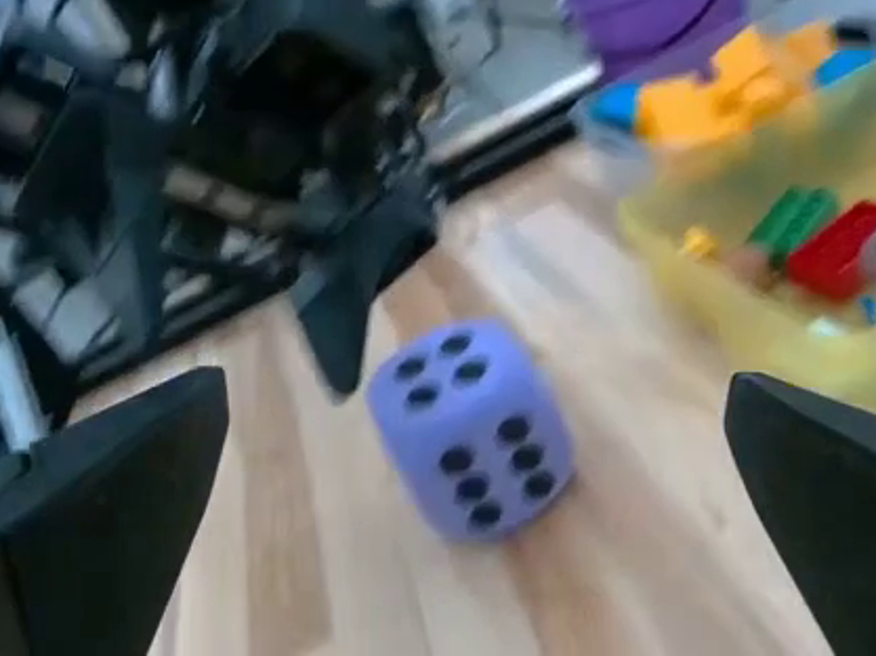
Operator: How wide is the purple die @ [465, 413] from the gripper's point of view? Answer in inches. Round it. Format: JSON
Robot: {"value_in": 3}
